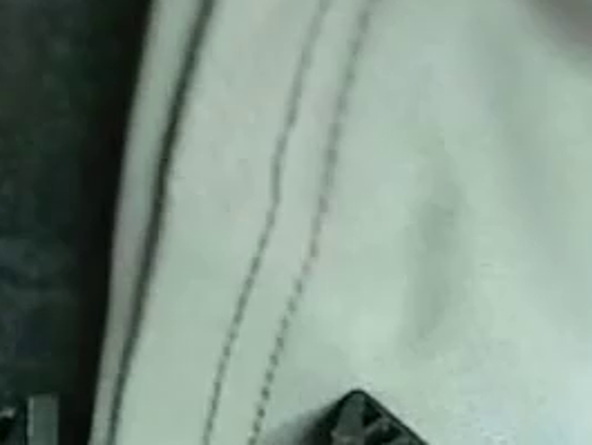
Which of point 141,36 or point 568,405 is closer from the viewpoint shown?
point 141,36

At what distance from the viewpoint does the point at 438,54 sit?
0.365ft

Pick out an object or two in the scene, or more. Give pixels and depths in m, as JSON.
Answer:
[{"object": "grey shirt", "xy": [494, 101], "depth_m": 0.117}]

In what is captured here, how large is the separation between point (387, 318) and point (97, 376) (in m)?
0.035

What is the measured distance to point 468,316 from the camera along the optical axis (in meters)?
0.129

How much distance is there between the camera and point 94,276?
0.365ft

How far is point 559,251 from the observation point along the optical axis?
13.0 centimetres

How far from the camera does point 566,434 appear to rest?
0.479 ft

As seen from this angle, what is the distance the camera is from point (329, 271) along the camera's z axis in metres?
0.116

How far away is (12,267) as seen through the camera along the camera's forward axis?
0.113 metres

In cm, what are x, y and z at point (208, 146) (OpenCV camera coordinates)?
(-0.9, -0.8, 10.4)

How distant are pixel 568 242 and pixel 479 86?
0.026 metres

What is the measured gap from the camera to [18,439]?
4.42 inches

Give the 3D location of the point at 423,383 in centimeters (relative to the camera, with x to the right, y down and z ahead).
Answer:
(1.6, 2.0, 13.0)

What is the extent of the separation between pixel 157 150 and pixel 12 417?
0.133ft
